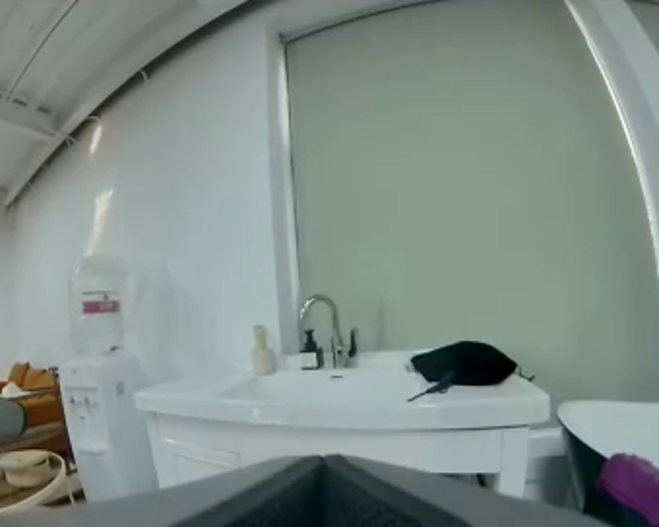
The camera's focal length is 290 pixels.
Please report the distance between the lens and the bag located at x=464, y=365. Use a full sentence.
The distance from the camera to the bag located at x=464, y=365 comes out to 68.0 cm.
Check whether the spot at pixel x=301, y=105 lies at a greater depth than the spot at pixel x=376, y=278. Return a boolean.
True
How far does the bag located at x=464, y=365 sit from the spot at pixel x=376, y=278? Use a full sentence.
A string stretched from the spot at pixel x=376, y=278 to the bag located at x=464, y=365 would measure 56.3 cm.
